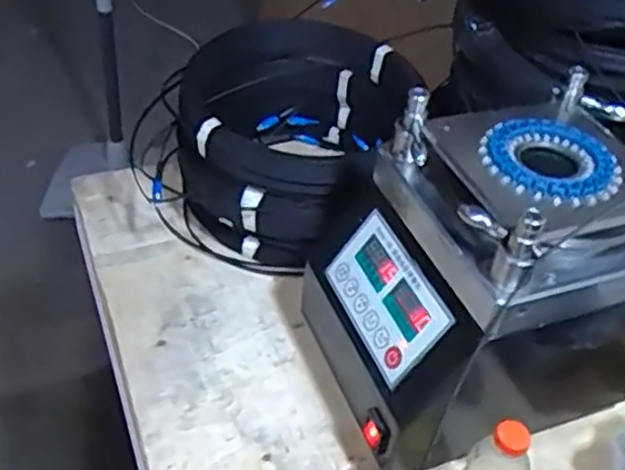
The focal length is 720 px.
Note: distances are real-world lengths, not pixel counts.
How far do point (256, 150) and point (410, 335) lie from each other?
0.962ft

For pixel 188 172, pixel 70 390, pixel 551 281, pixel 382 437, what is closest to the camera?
pixel 551 281

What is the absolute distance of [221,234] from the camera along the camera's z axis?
0.896m

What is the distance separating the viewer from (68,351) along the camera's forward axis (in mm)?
1641

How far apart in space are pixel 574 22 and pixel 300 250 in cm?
41.8

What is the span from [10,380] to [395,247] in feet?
4.067

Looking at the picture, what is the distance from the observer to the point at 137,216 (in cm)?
93.7

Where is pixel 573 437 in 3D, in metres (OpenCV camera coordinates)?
(0.268, 0.208, 0.745)

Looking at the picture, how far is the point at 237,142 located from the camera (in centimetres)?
81.1

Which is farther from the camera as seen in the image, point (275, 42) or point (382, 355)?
point (275, 42)

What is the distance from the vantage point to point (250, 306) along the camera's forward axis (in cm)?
83.8

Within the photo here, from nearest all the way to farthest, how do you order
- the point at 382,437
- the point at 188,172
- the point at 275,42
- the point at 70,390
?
the point at 382,437 → the point at 188,172 → the point at 275,42 → the point at 70,390

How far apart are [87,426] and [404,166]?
1189 millimetres

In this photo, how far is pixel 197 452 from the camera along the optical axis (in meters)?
0.693

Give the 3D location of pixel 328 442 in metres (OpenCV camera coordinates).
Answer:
(0.016, 0.204, 0.713)

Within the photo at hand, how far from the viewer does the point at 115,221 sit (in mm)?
936

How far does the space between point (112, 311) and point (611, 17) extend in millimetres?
654

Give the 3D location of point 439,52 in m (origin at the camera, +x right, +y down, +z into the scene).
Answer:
(0.257, -0.367, 1.461)

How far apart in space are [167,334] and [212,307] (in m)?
0.062

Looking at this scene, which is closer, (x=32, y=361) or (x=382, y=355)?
(x=382, y=355)

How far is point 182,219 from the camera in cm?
92.7

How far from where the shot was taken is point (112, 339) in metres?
0.786

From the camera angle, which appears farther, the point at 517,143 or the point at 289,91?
the point at 289,91
